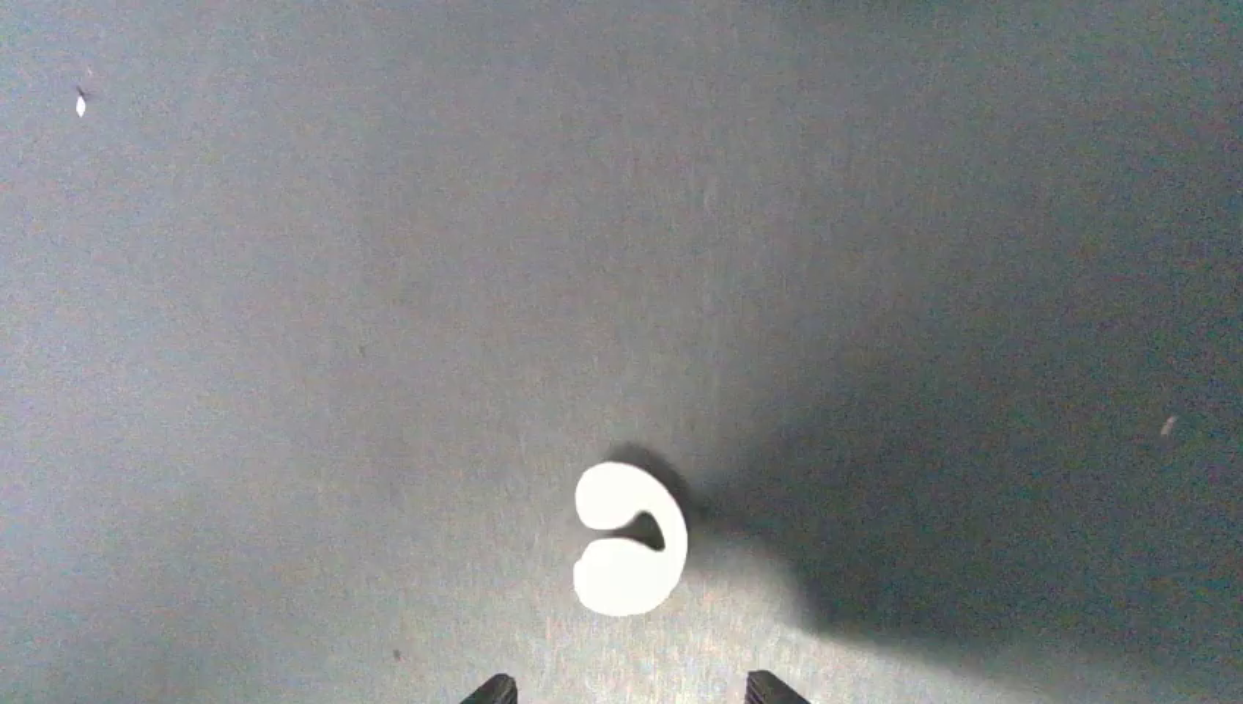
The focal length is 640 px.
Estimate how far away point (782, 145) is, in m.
0.125
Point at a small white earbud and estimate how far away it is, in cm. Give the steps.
Pixel: (628, 575)
Edges: (629, 615), (632, 467)
Size in pixels = sqrt((632 - 629)**2 + (615 - 467)**2) = 148 px
Actual size ~ 3.2 cm
Depth = focal length * actual size / size in pixels = 640 * 3.2 / 148 = 13.8 cm
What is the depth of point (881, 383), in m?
0.116
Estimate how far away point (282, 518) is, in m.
0.189
